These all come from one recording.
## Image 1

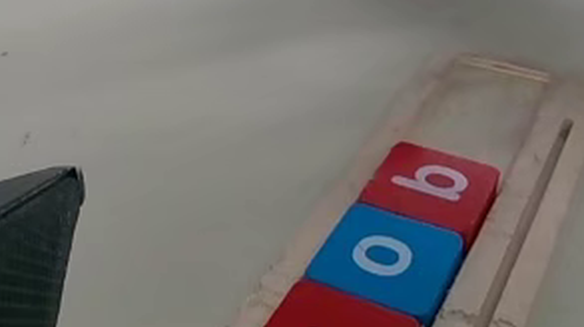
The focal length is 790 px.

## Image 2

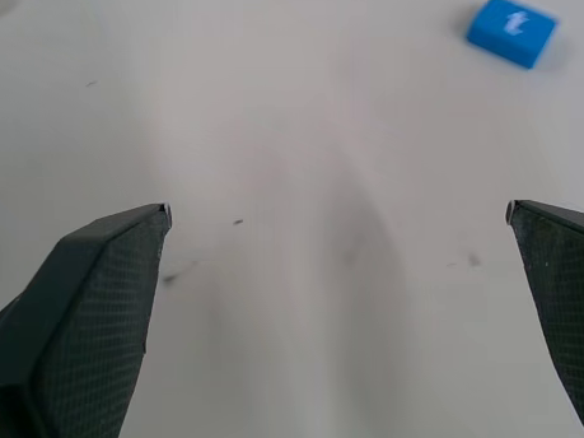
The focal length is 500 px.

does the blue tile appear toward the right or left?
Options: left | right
right
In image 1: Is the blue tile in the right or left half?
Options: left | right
right
